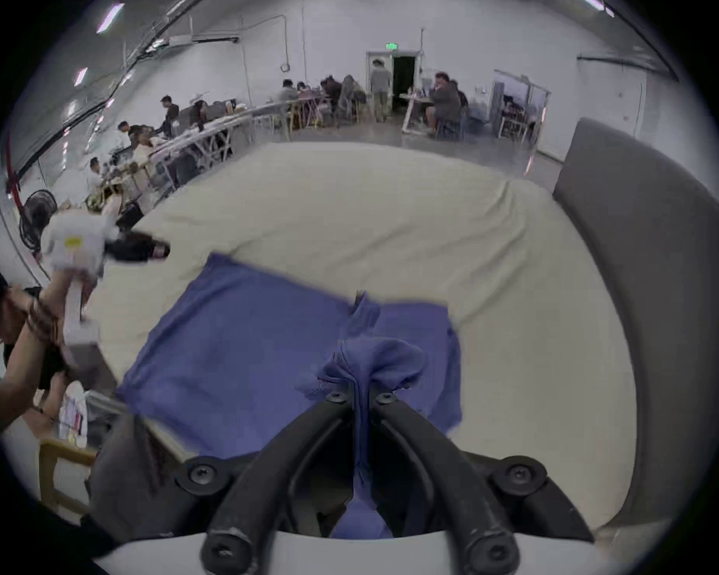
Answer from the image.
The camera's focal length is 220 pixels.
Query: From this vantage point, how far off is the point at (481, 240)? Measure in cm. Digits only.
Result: 51.3
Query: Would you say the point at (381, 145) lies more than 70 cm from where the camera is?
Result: yes
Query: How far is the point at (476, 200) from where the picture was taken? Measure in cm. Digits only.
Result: 65.7
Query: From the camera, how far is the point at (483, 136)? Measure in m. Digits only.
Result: 4.153
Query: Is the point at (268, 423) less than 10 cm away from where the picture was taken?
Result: no
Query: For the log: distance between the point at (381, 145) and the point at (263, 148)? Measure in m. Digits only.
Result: 0.779
